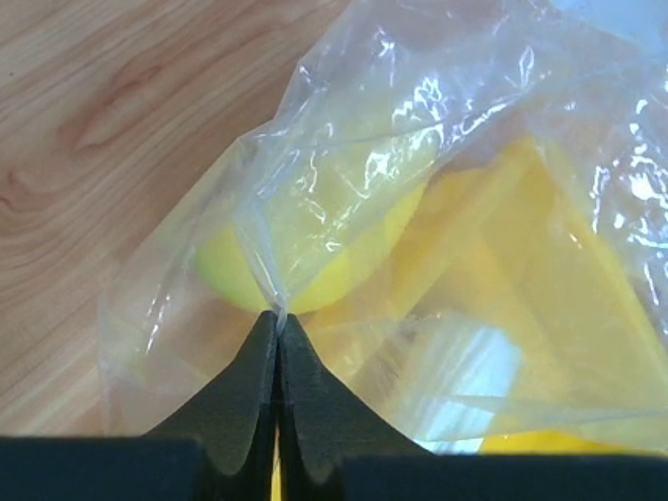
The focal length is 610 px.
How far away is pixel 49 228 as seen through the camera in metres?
0.223

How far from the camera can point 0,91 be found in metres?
0.211

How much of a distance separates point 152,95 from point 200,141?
27mm

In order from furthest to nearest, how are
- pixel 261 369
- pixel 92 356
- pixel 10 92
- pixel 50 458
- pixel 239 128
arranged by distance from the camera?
pixel 239 128
pixel 92 356
pixel 10 92
pixel 261 369
pixel 50 458

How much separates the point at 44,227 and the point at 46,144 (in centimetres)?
3.1

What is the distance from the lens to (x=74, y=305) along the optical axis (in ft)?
0.753

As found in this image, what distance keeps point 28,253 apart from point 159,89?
0.273ft

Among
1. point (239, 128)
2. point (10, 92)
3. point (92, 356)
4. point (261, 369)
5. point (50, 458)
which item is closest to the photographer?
point (50, 458)

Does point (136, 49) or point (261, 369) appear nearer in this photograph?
point (261, 369)

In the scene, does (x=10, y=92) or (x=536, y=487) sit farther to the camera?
(x=10, y=92)

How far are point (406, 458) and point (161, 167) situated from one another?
23.0cm

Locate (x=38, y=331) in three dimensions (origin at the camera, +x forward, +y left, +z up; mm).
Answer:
(223, 113, -31)

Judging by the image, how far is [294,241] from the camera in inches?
10.36

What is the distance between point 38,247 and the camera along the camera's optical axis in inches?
8.71

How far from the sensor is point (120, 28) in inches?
9.19

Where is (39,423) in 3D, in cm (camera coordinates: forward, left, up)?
(22.5, 11.3, -6.7)

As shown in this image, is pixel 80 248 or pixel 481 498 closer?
pixel 481 498

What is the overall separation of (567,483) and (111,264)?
0.227 m

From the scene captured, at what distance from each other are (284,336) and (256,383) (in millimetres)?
29

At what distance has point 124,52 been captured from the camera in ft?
0.769

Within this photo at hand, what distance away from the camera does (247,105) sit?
0.869 feet

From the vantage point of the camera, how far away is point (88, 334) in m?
0.233

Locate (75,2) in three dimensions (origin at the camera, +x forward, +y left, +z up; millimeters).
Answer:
(224, 99, 95)
